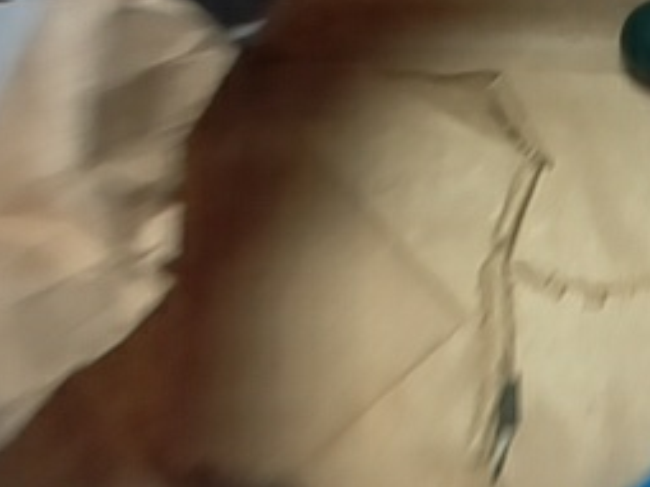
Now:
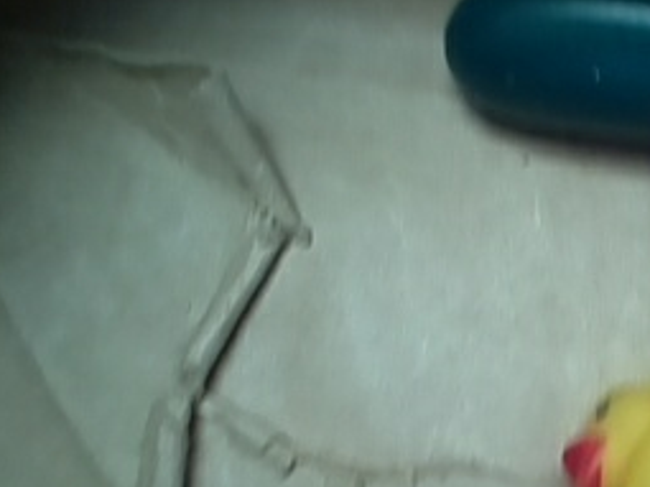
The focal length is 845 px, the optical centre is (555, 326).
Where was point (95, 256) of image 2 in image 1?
[430, 188]
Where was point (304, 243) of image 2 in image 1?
[551, 166]
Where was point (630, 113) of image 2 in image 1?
out of view
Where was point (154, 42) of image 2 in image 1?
[442, 62]
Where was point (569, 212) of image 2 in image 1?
out of view
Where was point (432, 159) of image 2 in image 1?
[616, 111]
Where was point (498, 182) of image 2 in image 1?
out of view
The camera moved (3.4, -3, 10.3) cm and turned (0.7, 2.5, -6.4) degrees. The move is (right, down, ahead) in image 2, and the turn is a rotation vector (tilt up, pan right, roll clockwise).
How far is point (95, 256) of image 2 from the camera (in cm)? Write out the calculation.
Same point in image 1: (430, 188)
Lens distortion: too large to triangulate
Estimated depth ≈ 13.6 cm
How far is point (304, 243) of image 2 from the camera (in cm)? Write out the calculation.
Same point in image 1: (551, 166)
Lens distortion: small
With the camera's turn undone = (551, 166) rotated by (-0.7, -2.5, 6.4) degrees = (531, 175)
Parallax in x = 531 - 304 = 227 px
Pixels from centre = 531 - 555 = -24 px
Depth = (focal length * move right - pixels from centre * move ahead) / parallax = (845 * 3.4 - (-24) * 10.3) / 227 = (2873 - (-247.2)) / 227 = 3120.2 / 227 = 13.7 cm
